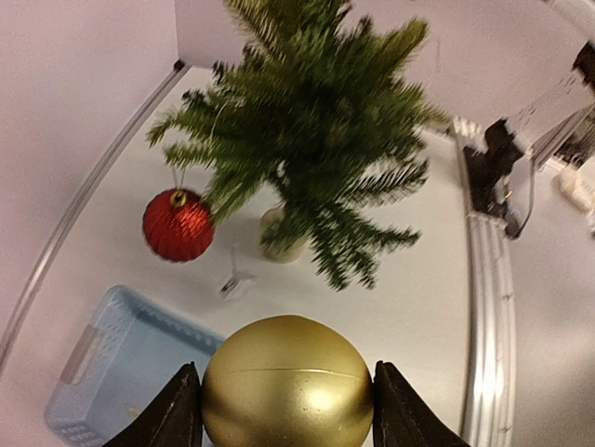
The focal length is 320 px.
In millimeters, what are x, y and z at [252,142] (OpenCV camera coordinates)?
(-25, -53, 216)

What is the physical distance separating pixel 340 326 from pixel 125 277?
332 millimetres

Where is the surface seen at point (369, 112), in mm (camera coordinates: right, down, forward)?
(58, -76, 215)

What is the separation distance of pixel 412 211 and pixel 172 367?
480 mm

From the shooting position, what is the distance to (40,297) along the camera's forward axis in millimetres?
391

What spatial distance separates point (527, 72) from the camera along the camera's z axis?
0.55 m

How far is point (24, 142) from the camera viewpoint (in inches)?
13.71

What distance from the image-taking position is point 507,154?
511 millimetres

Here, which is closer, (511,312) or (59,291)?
(59,291)

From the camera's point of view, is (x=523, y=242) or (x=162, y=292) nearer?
(x=162, y=292)

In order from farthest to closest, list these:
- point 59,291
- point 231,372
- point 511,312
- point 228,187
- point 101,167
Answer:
point 101,167
point 511,312
point 59,291
point 228,187
point 231,372

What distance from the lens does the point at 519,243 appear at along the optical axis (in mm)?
552

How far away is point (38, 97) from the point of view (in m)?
0.35

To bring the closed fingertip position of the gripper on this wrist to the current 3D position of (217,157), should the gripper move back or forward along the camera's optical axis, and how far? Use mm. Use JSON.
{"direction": "forward", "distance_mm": 110}

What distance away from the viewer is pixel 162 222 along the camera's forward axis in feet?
0.69

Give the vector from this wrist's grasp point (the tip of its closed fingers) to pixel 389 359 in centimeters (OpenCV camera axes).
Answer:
(14.7, 15.4, 32.3)

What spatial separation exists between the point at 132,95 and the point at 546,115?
2.753 ft

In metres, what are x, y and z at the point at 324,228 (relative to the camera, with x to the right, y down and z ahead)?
(0.034, 0.010, 0.299)

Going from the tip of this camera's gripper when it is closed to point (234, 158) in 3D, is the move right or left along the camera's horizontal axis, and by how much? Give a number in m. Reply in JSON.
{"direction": "left", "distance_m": 0.037}

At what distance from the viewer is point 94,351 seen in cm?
32.4

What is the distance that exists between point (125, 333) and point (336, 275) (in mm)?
319

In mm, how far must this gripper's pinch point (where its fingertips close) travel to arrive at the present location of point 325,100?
170

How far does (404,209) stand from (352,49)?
0.41 meters

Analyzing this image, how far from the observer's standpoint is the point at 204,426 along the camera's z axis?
78 millimetres

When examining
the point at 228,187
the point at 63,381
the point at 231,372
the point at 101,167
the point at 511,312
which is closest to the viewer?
the point at 231,372

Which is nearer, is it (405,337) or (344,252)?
(344,252)

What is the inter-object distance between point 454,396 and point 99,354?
1.686 ft
